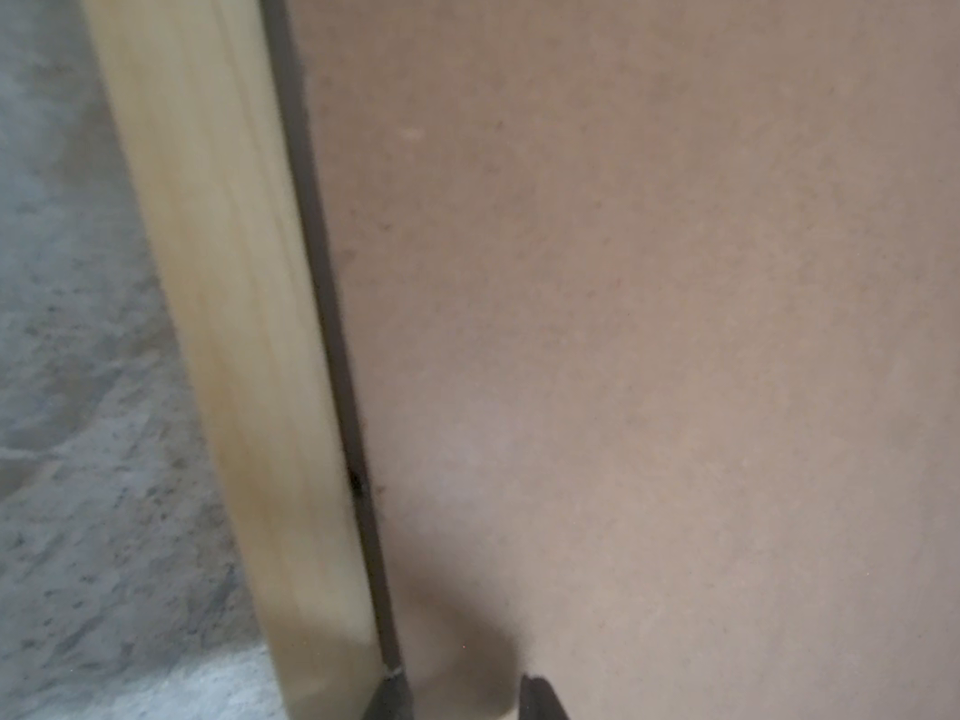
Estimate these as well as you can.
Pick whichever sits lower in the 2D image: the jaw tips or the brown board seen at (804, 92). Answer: the jaw tips
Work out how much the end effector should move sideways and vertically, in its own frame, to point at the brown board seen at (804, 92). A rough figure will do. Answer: 5 cm right, 8 cm up
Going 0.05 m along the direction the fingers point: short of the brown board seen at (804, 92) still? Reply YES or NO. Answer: NO
